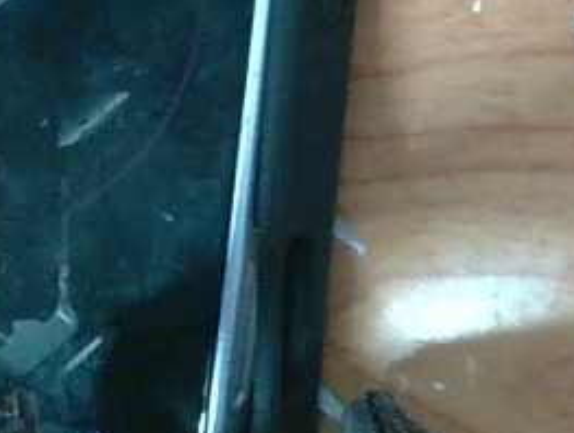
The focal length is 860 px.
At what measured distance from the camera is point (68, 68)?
0.093 meters

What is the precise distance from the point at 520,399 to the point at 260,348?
0.026 metres

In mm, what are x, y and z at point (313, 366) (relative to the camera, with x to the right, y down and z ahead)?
(3, 17, 99)

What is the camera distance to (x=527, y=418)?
0.091 meters

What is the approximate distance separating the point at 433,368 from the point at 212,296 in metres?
0.025

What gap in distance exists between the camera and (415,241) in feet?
0.307

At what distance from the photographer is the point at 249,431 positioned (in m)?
0.093

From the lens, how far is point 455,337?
93 mm

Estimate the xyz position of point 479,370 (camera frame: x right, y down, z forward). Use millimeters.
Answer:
(19, 16, 93)

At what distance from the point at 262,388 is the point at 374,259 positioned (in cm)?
1.9

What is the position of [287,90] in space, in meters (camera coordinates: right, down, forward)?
(0.000, -0.012, 0.084)

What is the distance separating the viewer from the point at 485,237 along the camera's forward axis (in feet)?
0.293

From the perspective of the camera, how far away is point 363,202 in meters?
0.096

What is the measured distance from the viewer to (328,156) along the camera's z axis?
0.092 meters

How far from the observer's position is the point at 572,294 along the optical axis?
86 millimetres
